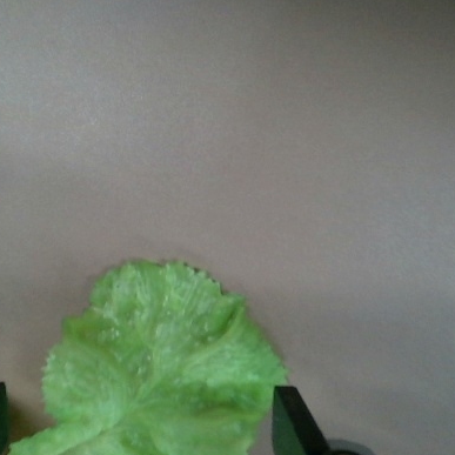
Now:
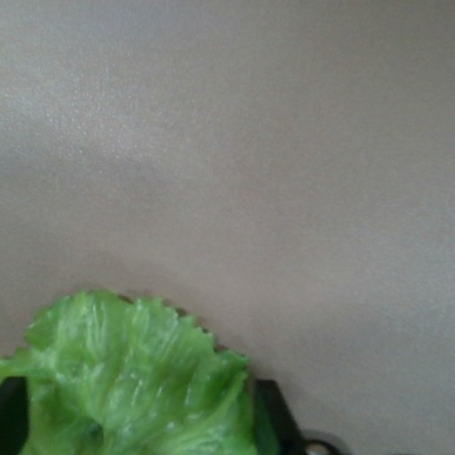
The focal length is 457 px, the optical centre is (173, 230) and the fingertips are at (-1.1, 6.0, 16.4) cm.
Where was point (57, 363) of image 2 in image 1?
[114, 313]
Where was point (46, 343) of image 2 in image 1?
[104, 302]
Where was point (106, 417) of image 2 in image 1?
[154, 342]
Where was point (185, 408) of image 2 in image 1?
[205, 332]
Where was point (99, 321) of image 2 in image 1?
[143, 280]
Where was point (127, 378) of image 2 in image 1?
[165, 315]
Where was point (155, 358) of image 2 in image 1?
[183, 301]
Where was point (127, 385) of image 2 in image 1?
[166, 319]
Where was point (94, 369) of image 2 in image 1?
[143, 312]
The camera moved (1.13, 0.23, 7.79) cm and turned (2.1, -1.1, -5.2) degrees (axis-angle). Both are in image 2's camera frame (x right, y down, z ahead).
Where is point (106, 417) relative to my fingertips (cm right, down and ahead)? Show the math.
Same point in image 1: (154, 342)
Lens distortion: small
Corrected for the turn = (154, 342) rotated by (-2.1, 1.1, 5.2) degrees = (152, 358)
Disparity in y = 358 - 417 = -59 px
Pixels from centre = 358 - 230 = 128 px
Depth = (focal length * move down - pixels from centre * move ahead) / disparity = (457 * 0.23 - 128 * 7.79) / (-59) = (105.11 - 997.12) / (-59) = -892.01 / (-59) = 15.1 cm
Right of the camera = (x - centre x) * depth / focal length = (106 - 173) * 15.1 / 457 = -2.2 cm
Down from the camera = (y - centre y) * depth / focal length = (417 - 230) * 15.1 / 457 = 6.2 cm
From the fingertips = (right, down, depth) - fingertips = (-2.2, 6.2, 15.1) - (-1.1, 6.0, 16.4) = (-1.1, 0.2, -1.3) cm
Between the fingers? yes
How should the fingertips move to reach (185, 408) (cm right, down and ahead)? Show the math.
Same point in image 1: (205, 332)
Lens distortion: small
Corrected for the turn = (205, 332) rotated by (-2.1, 1.1, 5.2) degrees = (204, 353)
Disparity in y = 353 - 408 = -55 px
Pixels from centre = 353 - 230 = 123 px
Depth = (focal length * move down - pixels from centre * move ahead) / disparity = (457 * 0.23 - 123 * 7.79) / (-55) = (105.11 - 958.17) / (-55) = -853.06 / (-55) = 15.5 cm
Right of the camera = (x - centre x) * depth / focal length = (185 - 173) * 15.5 / 457 = 0.4 cm
Down from the camera = (y - centre y) * depth / focal length = (408 - 230) * 15.5 / 457 = 6.0 cm
From the fingertips = (right, down, depth) - fingertips = (0.4, 6.0, 15.5) - (-1.1, 6.0, 16.4) = (1.5, 0.0, -0.9) cm
Between the fingers? yes
